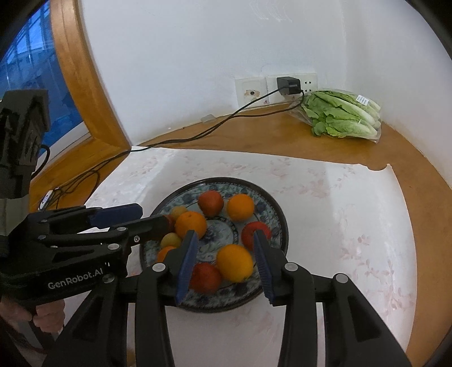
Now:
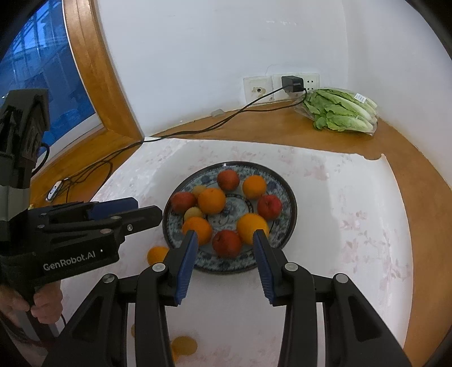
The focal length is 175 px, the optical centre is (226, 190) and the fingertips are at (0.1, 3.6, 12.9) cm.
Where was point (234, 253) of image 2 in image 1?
[212, 289]
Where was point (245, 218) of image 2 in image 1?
[226, 248]
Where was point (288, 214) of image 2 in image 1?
[277, 243]
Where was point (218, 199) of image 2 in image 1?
[198, 224]
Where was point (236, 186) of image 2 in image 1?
[220, 208]
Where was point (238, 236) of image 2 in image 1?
[217, 270]
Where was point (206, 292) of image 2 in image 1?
[184, 328]
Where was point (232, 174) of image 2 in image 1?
[214, 194]
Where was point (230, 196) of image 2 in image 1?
[213, 219]
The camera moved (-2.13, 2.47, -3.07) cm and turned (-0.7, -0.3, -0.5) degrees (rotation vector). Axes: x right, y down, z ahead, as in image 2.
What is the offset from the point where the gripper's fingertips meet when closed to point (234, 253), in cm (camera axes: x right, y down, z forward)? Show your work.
Same point in image 1: (212, 289)
Lens distortion: too large to triangulate
Depth ≈ 17.3 cm
Right of the camera ≈ 0.9 cm
Down from the camera ≈ 6.6 cm
Offset = (right, down, depth) - fingertips = (0.9, 6.6, 17.3) - (0.1, 3.6, 12.9) = (0.8, 3.0, 4.4) cm
If I closed now, would that point be between the fingertips? no
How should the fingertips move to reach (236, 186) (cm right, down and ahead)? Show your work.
Same point in image 1: (220, 208)
Lens distortion: small
With the camera's turn undone = (220, 208) rotated by (0.7, 0.3, 0.5) degrees = (221, 206)
Shift in y = 206 - 186 = 20 px
Pixels from centre = 206 - 190 = 16 px
Depth = (focal length * move down - pixels from centre * move ahead) / shift = (175 * 2.47 - 16 * (-3.07)) / 20 = (432.25 - (-49.12)) / 20 = 481.37 / 20 = 24.1 cm
Right of the camera = (x - centre x) * depth / focal length = (236 - 226) * 24.1 / 175 = 1.4 cm
Down from the camera = (y - centre y) * depth / focal length = (186 - 190) * 24.1 / 175 = -0.6 cm
Offset = (right, down, depth) - fingertips = (1.4, -0.6, 24.1) - (0.1, 3.6, 12.9) = (1.3, -4.2, 11.2) cm
If I closed now, would that point be between the fingertips? no
